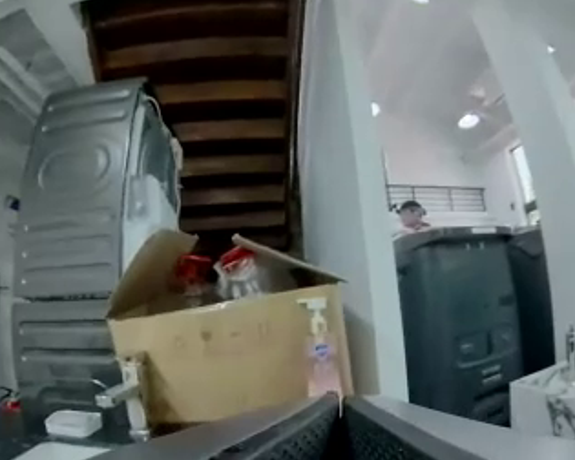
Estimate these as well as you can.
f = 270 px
Prompt: How far is the soap bottle @ (324, 345) from the open cardboard box @ (221, 345) in mm? Tell me briefly.
Response: Around 212 millimetres, point to point.

Prompt: how far between the point at (440, 365) and the point at (157, 278)
(in mm) Tell me briefly.
Response: Around 1015 millimetres, point to point.

Prompt: Need depth of the soap bottle @ (324, 345) from the camera. (in mm) Answer in a sentence.
Response: The soap bottle @ (324, 345) sits about 498 millimetres away.

Prompt: Which is at a greater distance from the camera, the open cardboard box @ (221, 345) or the point at (205, 141)? Answer in a sentence.
Response: The point at (205, 141) is more distant.

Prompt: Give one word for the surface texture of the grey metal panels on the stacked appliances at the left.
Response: Ridged

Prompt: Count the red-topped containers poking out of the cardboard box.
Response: There are two red-topped containers.

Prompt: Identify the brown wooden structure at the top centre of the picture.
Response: It is a staircase seen from below.

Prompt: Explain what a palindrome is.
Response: A palindrome is a word or phrase that reads the same forwards and backwards.

